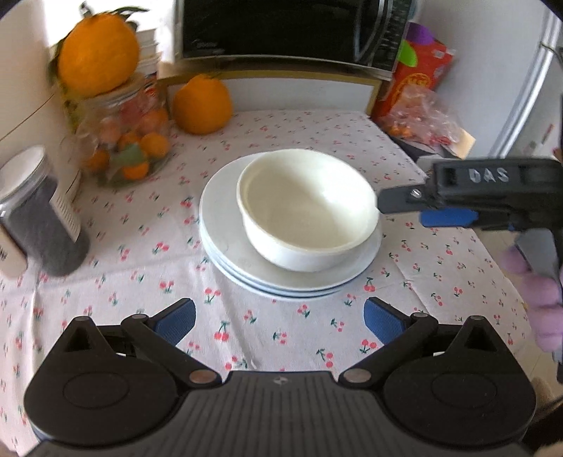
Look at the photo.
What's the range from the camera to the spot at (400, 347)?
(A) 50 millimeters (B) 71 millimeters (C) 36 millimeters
(B)
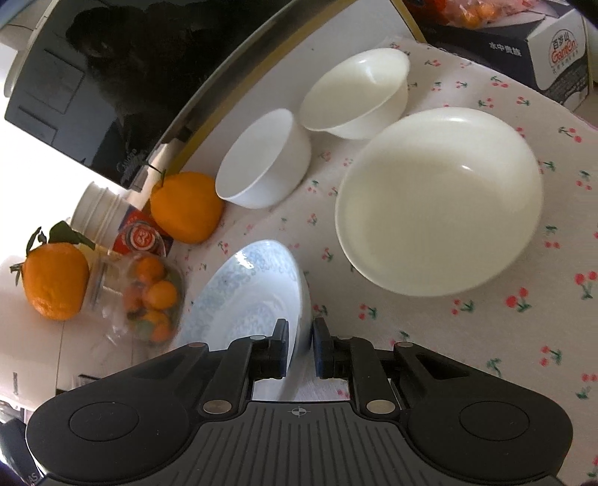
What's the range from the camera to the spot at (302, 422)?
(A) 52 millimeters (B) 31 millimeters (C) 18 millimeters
(A)
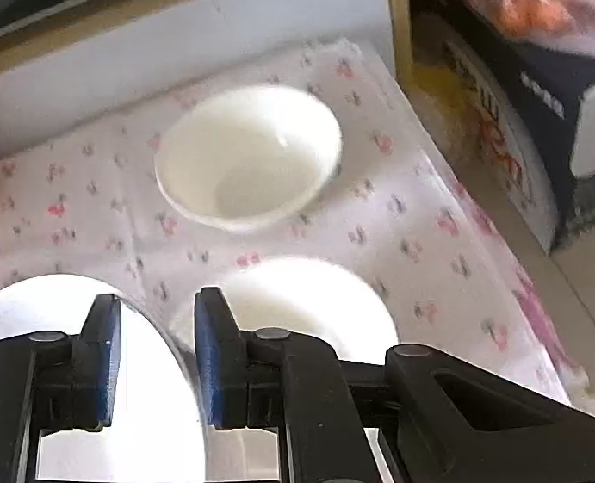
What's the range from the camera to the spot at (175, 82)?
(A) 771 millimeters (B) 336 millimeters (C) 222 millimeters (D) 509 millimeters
(D)
